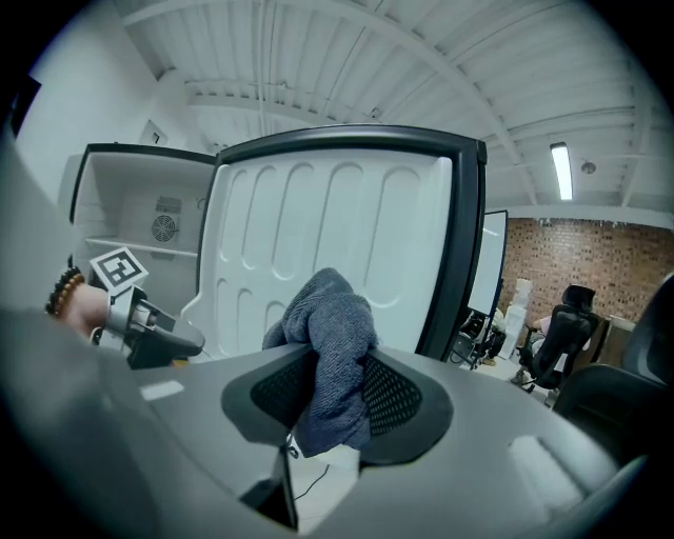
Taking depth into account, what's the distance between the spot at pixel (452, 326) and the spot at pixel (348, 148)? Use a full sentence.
The spot at pixel (452, 326) and the spot at pixel (348, 148) sit about 21.7 cm from each other.

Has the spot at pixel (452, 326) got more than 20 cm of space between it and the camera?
No

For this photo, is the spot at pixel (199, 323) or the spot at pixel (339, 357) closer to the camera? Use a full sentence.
Looking at the spot at pixel (199, 323) and the spot at pixel (339, 357), the camera sits closer to the spot at pixel (339, 357).

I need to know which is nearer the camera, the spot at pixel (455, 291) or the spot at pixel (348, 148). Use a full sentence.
Of the spot at pixel (455, 291) and the spot at pixel (348, 148), the one in front from the camera's view is the spot at pixel (455, 291).

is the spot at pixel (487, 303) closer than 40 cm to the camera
No

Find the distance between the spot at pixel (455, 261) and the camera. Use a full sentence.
In camera coordinates, the spot at pixel (455, 261) has a depth of 12.3 cm.

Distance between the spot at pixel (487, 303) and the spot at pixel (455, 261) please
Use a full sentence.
The distance from the spot at pixel (487, 303) to the spot at pixel (455, 261) is 146.8 cm.

